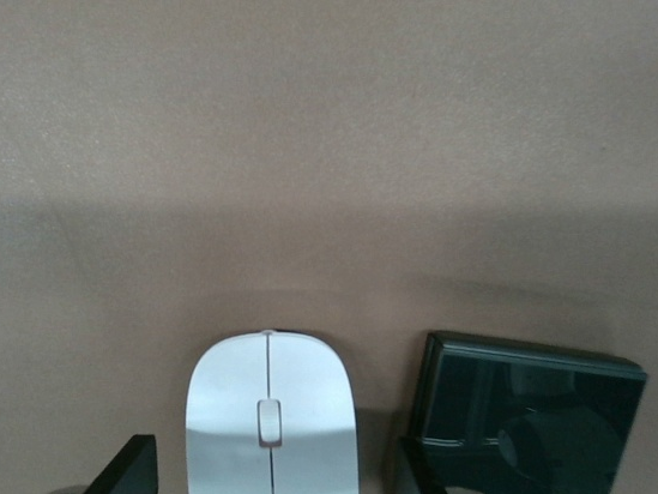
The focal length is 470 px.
> Suppose each object is pasted where the other one was. Is the white mouse located at (267, 450) now to the right or left of the glossy black phone located at (531, 422)?
right
> Moving rightward in the image from the glossy black phone located at (531, 422), is the gripper heading away from or toward the white mouse located at (267, 450)?
away from
